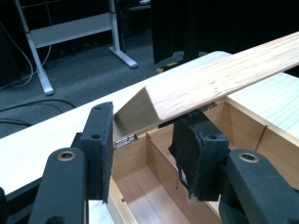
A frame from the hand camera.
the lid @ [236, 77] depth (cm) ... 9
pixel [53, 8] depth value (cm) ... 187
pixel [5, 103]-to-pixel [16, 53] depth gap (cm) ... 27
